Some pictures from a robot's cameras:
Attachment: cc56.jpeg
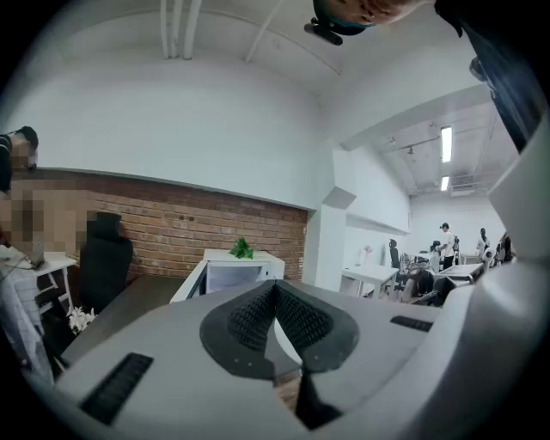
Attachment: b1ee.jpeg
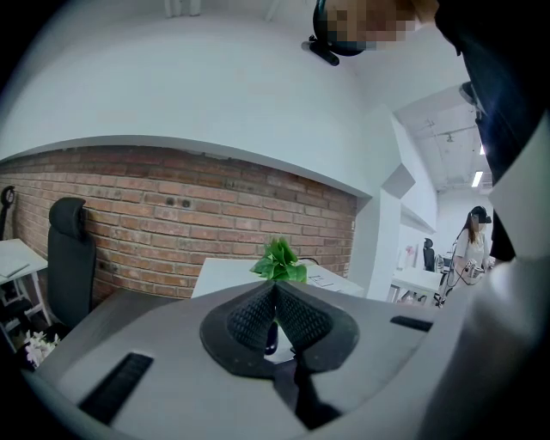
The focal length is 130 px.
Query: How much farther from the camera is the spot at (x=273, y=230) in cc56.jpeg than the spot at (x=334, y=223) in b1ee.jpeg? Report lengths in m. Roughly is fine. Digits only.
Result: 0.36
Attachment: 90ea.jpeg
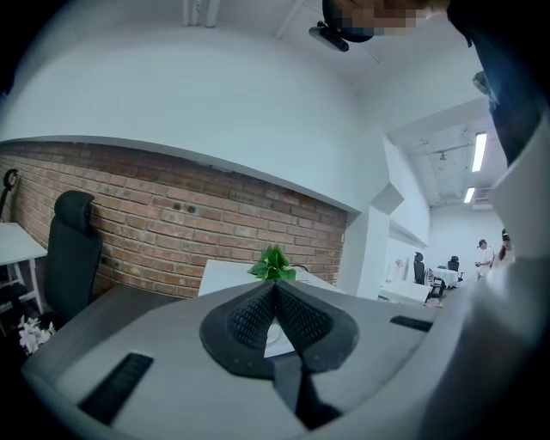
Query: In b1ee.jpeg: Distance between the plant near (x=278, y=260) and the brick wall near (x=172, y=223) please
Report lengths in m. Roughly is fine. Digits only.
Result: 0.47
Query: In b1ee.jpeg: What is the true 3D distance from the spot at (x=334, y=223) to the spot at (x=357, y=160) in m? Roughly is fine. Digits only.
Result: 0.43
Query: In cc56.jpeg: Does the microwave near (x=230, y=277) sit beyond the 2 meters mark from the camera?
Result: No
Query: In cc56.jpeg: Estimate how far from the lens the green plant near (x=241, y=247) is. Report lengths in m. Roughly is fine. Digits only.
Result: 0.71
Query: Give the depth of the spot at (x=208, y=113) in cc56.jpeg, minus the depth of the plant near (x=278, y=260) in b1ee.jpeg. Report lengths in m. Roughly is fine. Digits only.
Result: 0.46
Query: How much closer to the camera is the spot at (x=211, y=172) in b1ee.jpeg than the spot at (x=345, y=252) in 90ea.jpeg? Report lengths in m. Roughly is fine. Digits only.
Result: 0.39
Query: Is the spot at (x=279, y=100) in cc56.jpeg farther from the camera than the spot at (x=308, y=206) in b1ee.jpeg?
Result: Yes
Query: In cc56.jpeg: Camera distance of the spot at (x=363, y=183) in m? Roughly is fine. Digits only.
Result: 1.79
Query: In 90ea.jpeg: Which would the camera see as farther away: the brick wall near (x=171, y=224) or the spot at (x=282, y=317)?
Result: brick wall near (x=171, y=224)
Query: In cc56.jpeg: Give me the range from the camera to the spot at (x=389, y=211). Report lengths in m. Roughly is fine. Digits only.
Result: 2.37
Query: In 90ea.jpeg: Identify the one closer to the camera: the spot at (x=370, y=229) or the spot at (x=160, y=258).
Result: spot at (x=160, y=258)
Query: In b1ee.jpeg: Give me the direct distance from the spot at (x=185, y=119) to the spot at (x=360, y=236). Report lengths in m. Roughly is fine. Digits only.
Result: 1.17
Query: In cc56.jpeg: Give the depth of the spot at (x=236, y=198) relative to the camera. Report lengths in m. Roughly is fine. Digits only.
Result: 1.01
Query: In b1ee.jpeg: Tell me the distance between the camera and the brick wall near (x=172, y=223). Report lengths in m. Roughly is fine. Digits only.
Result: 0.46
